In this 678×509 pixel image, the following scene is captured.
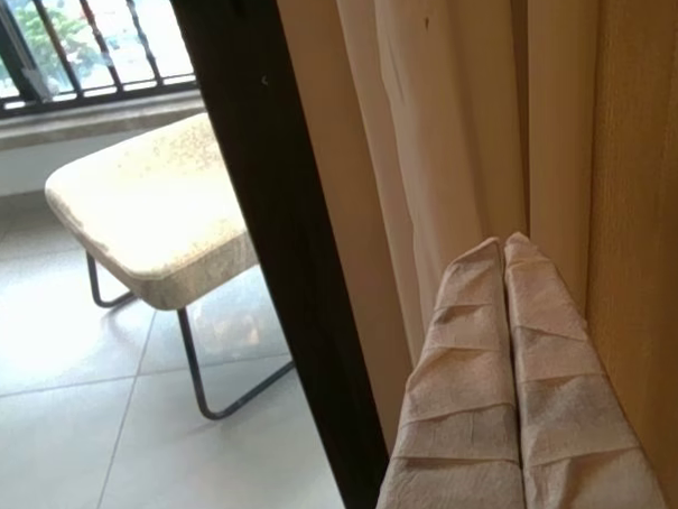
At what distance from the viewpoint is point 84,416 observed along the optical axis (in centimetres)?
172.9

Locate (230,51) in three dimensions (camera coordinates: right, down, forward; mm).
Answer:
(-84, -161, 606)

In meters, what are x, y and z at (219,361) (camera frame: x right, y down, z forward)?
(-0.276, 0.258, 1.747)

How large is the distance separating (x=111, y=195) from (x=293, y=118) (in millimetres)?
1158

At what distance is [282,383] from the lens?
1.649 meters

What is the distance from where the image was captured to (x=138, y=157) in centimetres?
179.9

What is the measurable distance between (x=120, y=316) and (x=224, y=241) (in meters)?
0.697

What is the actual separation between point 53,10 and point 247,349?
1.177m

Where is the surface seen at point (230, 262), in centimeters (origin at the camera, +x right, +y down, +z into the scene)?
(-20.2, 2.1, 143.2)

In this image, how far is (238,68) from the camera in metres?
0.614

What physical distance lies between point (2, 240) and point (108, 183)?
2.755 feet

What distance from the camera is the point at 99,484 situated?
1.561 metres

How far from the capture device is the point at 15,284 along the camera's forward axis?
2.198 metres

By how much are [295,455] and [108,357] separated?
24.95 inches

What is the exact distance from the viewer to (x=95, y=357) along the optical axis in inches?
74.19

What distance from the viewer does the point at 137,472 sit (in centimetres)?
156.3

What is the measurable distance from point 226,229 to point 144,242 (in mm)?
178

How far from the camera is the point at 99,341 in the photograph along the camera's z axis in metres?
1.928
